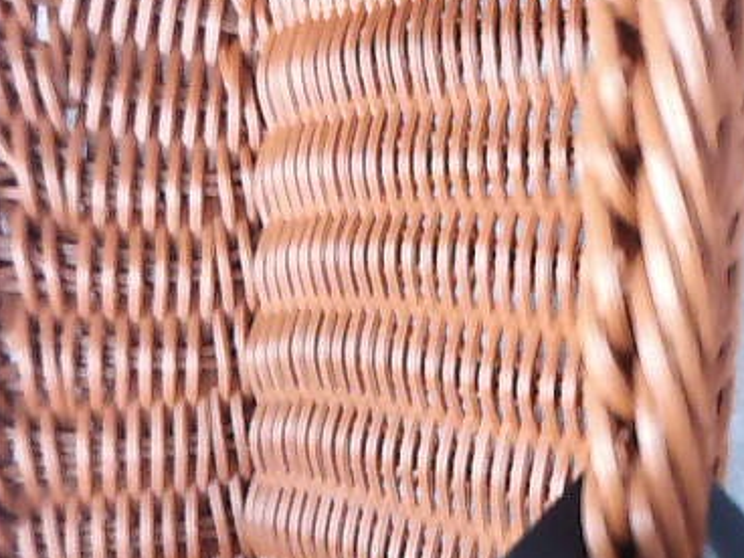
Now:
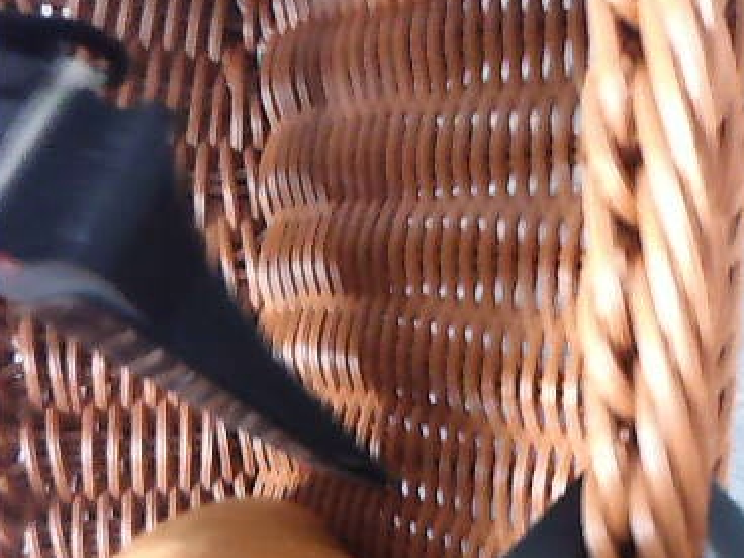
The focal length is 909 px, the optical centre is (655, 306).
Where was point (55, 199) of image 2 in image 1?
moved
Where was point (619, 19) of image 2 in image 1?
moved
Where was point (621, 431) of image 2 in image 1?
moved
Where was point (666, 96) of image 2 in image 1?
moved
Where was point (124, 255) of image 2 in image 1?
moved
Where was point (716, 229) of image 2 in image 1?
moved
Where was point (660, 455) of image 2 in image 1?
moved
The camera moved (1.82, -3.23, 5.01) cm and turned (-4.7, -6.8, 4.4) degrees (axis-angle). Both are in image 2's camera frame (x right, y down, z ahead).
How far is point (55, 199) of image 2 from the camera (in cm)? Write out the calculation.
Same point in image 1: it moved, so can't triangulate
Estimated depth ~ 14.8 cm
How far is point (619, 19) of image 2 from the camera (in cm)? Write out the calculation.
Same point in image 1: it moved, so can't triangulate
Estimated depth ~ 9.5 cm
